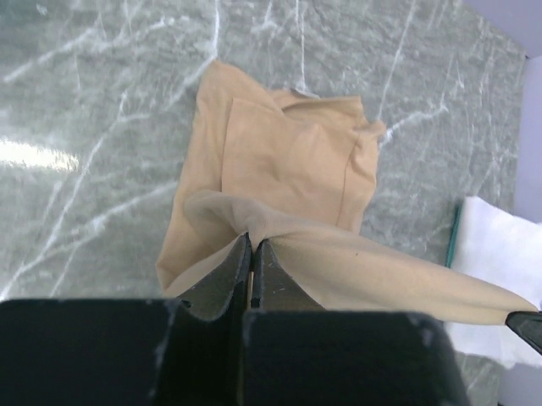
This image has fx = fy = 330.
Of pixel <472, 328> and pixel <485, 111>, nearest the camera position is pixel <472, 328>.
Pixel <67, 117> is at a depth of 275 millimetres.
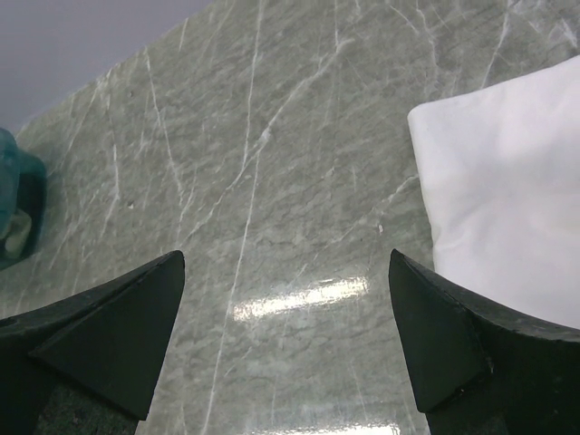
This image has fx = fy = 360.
Of pixel <377, 38> and pixel <72, 39>, nearest the camera position is pixel <377, 38>.
Pixel <367, 60> is at a depth of 395 millimetres.
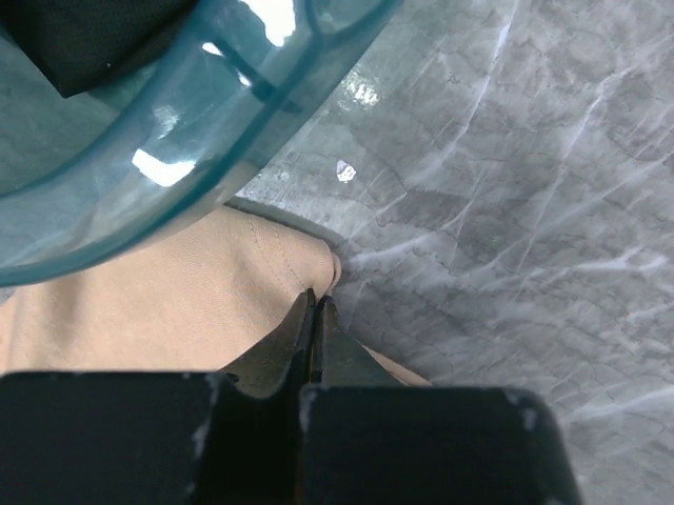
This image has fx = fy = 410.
Of pixel <417, 308> and pixel <466, 86>, nearest the camera position is pixel <466, 86>.
Pixel <500, 342> is at a depth of 148 millimetres.
